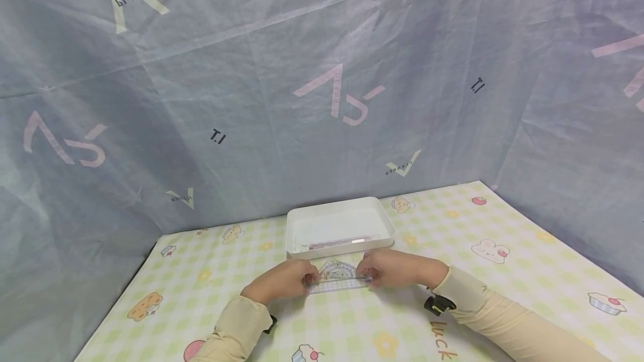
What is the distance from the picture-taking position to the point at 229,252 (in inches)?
25.45

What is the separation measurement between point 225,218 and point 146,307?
287 millimetres

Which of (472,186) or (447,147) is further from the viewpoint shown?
(472,186)

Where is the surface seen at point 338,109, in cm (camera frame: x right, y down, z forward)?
(3.7, -17.3, 52.1)

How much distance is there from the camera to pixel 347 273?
52.3cm

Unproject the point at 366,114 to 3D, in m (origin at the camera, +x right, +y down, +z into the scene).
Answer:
(0.103, -0.167, 0.541)

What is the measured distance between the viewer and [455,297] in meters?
0.35

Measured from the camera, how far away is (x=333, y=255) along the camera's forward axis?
56.9 centimetres

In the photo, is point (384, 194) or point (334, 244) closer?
point (334, 244)

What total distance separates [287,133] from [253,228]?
35.3 cm

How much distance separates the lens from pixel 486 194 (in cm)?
70.0

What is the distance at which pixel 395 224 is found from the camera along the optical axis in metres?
0.64

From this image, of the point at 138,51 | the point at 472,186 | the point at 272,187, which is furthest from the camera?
the point at 472,186

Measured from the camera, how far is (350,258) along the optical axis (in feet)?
1.83

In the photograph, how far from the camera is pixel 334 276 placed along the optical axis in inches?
20.48

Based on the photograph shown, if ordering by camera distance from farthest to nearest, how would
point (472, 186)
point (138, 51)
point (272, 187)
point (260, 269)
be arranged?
point (472, 186) > point (272, 187) > point (260, 269) > point (138, 51)

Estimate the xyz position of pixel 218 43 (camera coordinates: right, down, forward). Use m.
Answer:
(-0.183, -0.274, 0.426)

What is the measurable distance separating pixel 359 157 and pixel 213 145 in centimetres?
35.3

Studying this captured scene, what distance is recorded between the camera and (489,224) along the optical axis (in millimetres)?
596

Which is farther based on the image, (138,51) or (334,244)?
(334,244)

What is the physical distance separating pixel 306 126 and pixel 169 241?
57.9cm

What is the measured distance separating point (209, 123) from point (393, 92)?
40.7cm

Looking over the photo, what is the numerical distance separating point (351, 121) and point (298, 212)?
1.078 ft
